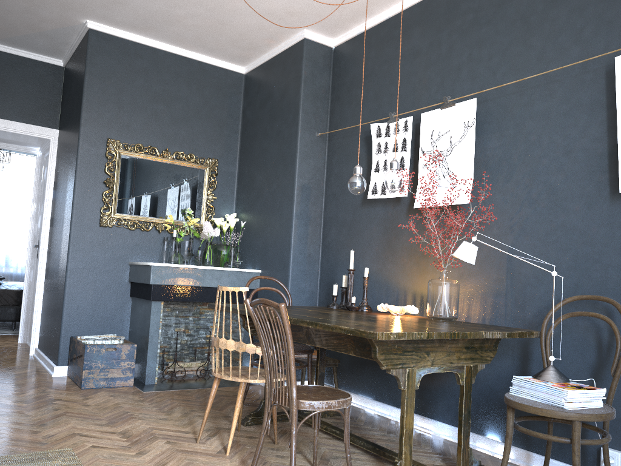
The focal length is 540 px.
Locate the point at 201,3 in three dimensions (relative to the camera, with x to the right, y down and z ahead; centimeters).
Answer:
(-85, -185, 419)

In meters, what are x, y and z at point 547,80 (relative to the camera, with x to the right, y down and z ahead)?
(1.31, -0.89, 2.96)

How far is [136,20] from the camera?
455 cm

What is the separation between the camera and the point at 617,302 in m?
2.46

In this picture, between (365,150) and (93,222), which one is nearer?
(365,150)

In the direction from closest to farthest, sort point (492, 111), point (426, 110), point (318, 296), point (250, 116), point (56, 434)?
point (56, 434), point (492, 111), point (426, 110), point (318, 296), point (250, 116)

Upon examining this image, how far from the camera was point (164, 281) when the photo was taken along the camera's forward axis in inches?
170

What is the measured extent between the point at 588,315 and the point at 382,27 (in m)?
2.72

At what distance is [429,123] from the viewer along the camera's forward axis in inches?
140

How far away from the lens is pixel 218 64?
5.28m

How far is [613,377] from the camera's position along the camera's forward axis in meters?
2.34

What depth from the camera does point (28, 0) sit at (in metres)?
4.30

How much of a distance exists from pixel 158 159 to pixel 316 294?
1.90 metres

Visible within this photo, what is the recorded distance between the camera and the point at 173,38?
4845mm

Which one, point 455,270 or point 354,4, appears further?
point 354,4

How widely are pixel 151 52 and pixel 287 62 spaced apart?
128 centimetres

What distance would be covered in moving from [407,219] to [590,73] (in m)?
1.44

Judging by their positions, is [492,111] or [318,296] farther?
[318,296]

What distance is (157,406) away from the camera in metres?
3.62

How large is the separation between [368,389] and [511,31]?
2565 mm

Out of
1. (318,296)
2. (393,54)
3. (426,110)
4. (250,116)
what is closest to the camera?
(426,110)

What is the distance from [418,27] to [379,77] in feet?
1.56

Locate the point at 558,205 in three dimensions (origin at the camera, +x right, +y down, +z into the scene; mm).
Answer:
(1309, -188, 2840)
